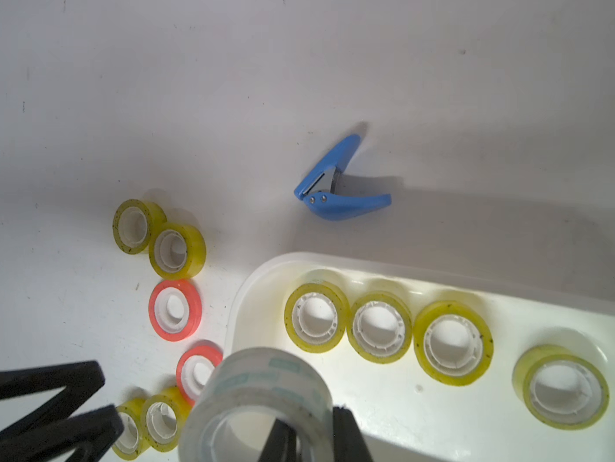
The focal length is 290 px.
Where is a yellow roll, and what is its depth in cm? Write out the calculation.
Position in the image: (137, 219)
Edges: (119, 248), (150, 201)
Apparent size = sqrt((150 - 119)**2 + (248 - 201)**2) = 56 px
Physical size ~ 5.2 cm
Distance = focal length * physical size / apparent size = 290 * 5.2 / 56 = 26.9 cm
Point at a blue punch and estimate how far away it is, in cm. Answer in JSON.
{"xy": [334, 206], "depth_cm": 20.8}
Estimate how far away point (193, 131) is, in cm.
26.9
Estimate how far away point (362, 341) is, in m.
0.216
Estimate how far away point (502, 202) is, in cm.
19.8
